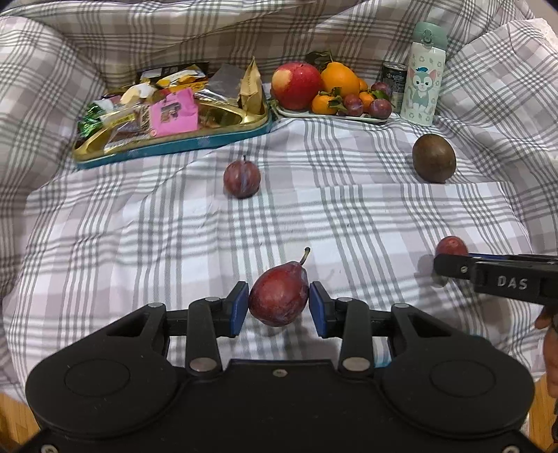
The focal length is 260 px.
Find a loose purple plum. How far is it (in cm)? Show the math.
Pixel: (241, 177)
Edges: (242, 159), (242, 198)
Span in the image = 198 − 159 = 39 px
True span ≈ 4.2 cm
Distance = focal length × true span / span in the image = 260 × 4.2 / 39 = 28.0 cm
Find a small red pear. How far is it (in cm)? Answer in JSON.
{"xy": [277, 298], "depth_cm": 13.6}
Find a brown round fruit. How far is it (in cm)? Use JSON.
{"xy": [433, 158], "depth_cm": 27.7}
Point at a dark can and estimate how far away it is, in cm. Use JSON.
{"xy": [394, 82], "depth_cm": 39.2}
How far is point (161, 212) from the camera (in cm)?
25.3
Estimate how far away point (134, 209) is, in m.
0.244
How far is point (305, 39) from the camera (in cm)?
35.8
